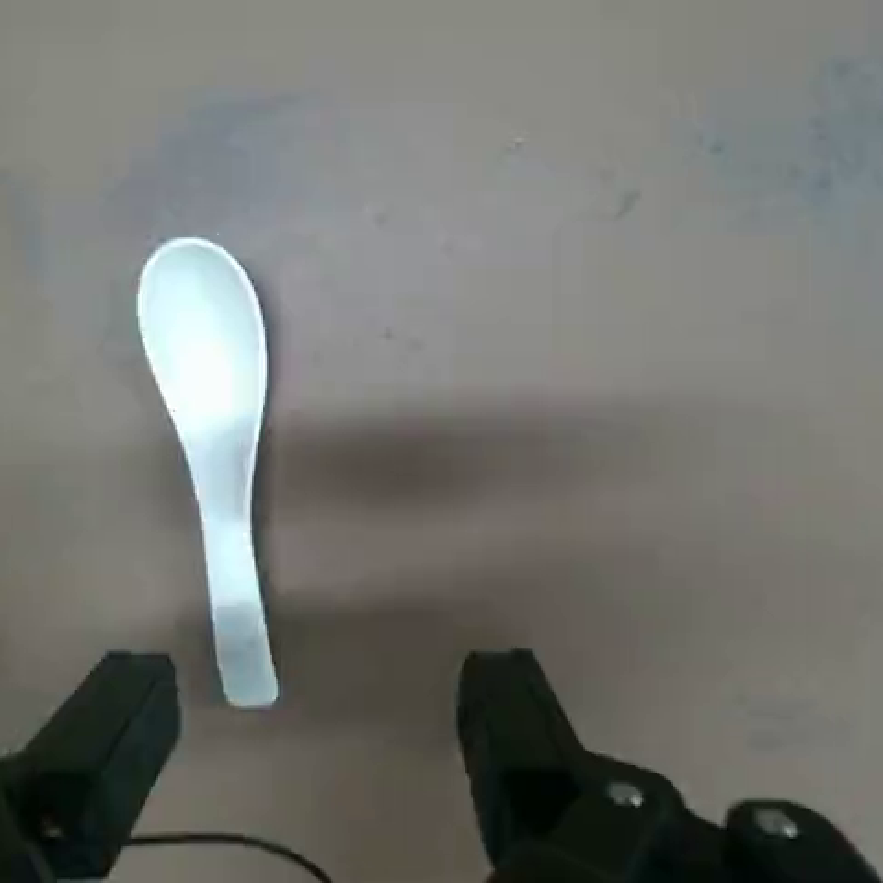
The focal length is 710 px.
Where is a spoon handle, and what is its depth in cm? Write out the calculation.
Pixel: (236, 593)
Edge pixels: (221, 520), (253, 707)
Size in the image = √((253 − 221)² + (707 − 520)²) = 190 px
Real size ≈ 6.3 cm
Distance from the camera = focal length × real size ÷ size in the image = 710 × 6.3 ÷ 190 = 23.5 cm
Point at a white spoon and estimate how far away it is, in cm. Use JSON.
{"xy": [203, 332], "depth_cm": 21.3}
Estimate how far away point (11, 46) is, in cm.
20.8
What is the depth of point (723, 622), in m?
0.230
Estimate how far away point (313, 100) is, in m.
0.210
